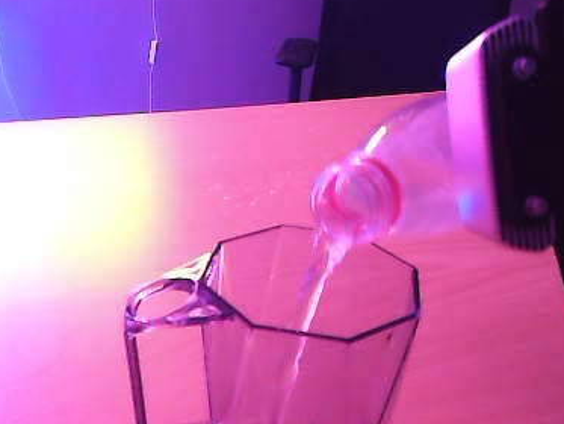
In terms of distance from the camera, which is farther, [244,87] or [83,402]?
[244,87]

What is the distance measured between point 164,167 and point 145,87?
1372 millimetres

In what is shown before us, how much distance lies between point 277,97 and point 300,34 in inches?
7.39

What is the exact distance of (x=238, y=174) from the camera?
59.4cm

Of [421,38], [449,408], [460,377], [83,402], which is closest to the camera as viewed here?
[83,402]

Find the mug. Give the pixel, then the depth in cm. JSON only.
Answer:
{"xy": [292, 358], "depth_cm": 21.8}

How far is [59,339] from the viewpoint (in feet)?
1.19

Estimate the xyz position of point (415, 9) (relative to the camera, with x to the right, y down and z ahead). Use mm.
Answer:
(326, -498, 1795)

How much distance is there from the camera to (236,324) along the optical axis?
220 mm

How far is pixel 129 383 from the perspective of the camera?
1.103 feet

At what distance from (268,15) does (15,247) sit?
1632mm

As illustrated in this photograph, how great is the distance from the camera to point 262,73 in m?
2.04

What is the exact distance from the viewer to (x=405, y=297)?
24.9cm

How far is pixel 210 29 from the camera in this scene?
192.4 cm

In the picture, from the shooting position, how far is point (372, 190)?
0.26 m

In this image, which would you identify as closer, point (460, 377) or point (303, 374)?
point (303, 374)

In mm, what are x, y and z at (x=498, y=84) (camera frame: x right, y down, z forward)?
(70, -41, 237)

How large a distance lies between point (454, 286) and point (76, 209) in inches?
10.93

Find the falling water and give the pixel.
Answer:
(310, 303)
